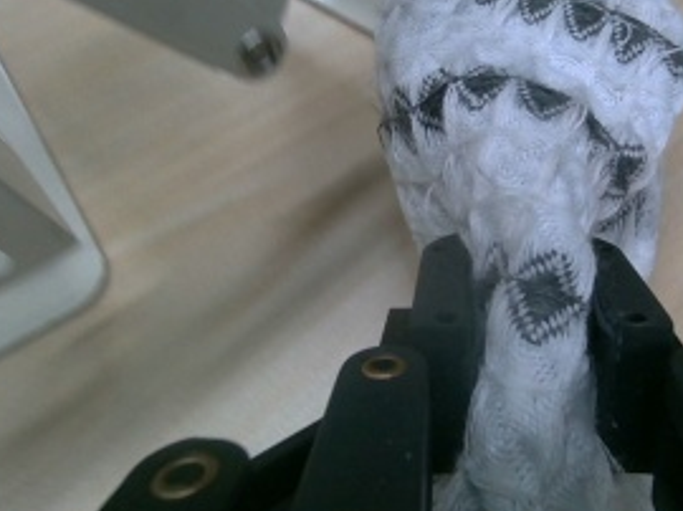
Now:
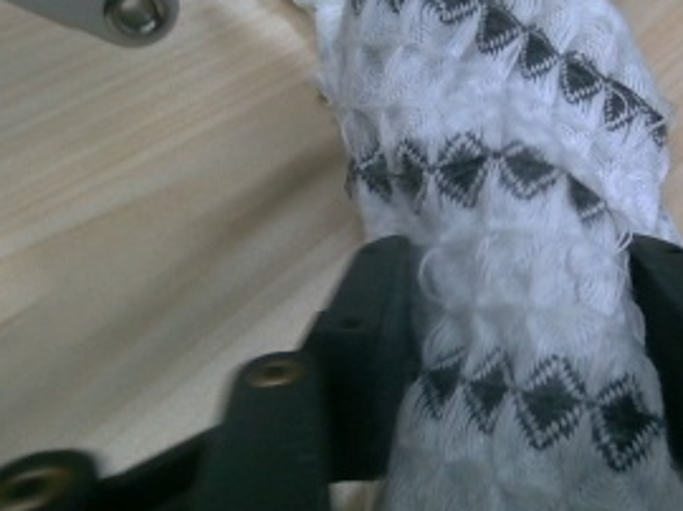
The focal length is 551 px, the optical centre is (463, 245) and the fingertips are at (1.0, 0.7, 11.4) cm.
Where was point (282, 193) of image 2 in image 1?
[348, 196]
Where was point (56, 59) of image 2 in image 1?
[159, 84]
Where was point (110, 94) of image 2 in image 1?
[201, 113]
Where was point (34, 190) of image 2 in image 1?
[147, 195]
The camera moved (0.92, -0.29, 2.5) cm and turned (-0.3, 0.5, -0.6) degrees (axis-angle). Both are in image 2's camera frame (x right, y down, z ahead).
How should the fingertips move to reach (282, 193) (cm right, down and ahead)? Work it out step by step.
Match in image 1: (348, 196)
Lens distortion: small
Without the rotation = (348, 196) rotated by (0.3, -0.5, 0.6) degrees = (343, 192)
Parallax in x = 343 - 282 = 61 px
Pixels from centre = 343 - 463 = -120 px
Depth = (focal length * move right - pixels from centre * move ahead) / parallax = (551 * 0.92 - (-120) * 2.5) / 61 = (506.92 - (-300)) / 61 = 806.92 / 61 = 13.2 cm
Right of the camera = (x - centre x) * depth / focal length = (282 - 463) * 13.2 / 551 = -4.3 cm
Down from the camera = (y - centre y) * depth / focal length = (193 - 245) * 13.2 / 551 = -1.2 cm
From the fingertips = (right, down, depth) - fingertips = (-4.3, -1.2, 13.2) - (1.0, 0.7, 11.4) = (-5.3, -1.9, 1.8) cm
Between the fingers? no
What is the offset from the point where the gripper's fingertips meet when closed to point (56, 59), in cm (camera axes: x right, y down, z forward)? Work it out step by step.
Match in image 1: (159, 84)
Lens distortion: small
Without the rotation = (159, 84) rotated by (0.3, -0.5, 0.6) degrees = (154, 77)
Parallax in x = 154 - 56 = 98 px
Pixels from centre = 154 - 463 = -309 px
Depth = (focal length * move right - pixels from centre * move ahead) / parallax = (551 * 0.92 - (-309) * 2.5) / 98 = (506.92 - (-772.5)) / 98 = 1279.42 / 98 = 13.1 cm
Right of the camera = (x - centre x) * depth / focal length = (56 - 463) * 13.1 / 551 = -9.7 cm
Down from the camera = (y - centre y) * depth / focal length = (59 - 245) * 13.1 / 551 = -4.4 cm
From the fingertips = (right, down, depth) - fingertips = (-9.7, -4.4, 13.1) - (1.0, 0.7, 11.4) = (-10.7, -5.1, 1.7) cm
Between the fingers? no
